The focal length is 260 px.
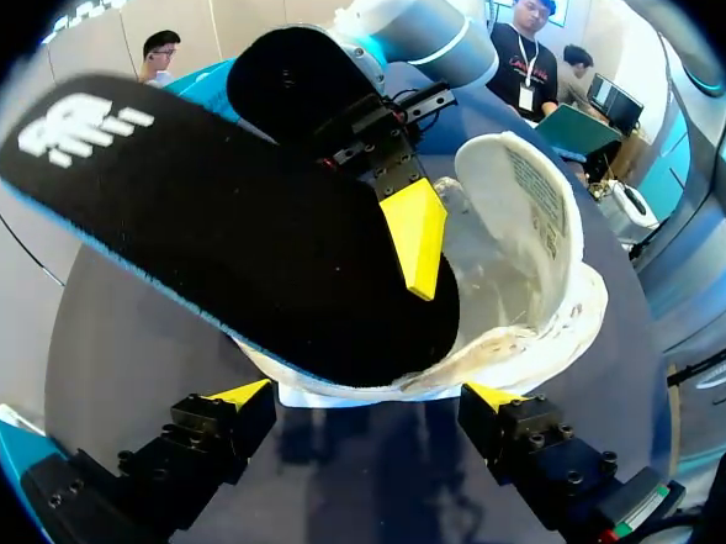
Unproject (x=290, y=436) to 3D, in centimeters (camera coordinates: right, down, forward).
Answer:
(-5.4, 12.0, 15.9)

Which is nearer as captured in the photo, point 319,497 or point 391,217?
point 391,217

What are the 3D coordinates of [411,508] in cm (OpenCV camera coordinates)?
(3.4, 16.8, 12.6)

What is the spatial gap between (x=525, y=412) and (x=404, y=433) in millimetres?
120

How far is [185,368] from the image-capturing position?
18.4 cm

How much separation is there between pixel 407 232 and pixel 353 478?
0.169 metres

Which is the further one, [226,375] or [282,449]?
[226,375]

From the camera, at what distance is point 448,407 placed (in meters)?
0.168

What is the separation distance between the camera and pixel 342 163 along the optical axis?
5.21 inches

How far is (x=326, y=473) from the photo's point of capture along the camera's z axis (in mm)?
144

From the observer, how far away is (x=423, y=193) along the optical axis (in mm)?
96

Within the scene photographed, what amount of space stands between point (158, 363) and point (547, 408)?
29.3 cm

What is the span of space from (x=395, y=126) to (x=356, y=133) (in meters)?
0.020

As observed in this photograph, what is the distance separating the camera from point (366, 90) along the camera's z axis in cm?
12.1

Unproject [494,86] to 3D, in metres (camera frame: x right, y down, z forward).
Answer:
(0.587, -0.852, 0.850)

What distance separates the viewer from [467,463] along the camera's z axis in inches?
5.62

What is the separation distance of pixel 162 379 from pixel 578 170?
128.2 cm

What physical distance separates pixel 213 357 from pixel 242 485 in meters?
0.112

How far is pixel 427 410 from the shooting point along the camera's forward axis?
0.168 m

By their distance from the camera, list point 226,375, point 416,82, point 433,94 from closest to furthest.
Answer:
1. point 433,94
2. point 226,375
3. point 416,82

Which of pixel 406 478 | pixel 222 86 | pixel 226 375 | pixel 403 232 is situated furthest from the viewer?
pixel 222 86

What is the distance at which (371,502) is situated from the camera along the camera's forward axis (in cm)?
13.1

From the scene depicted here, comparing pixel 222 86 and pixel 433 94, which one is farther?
pixel 222 86
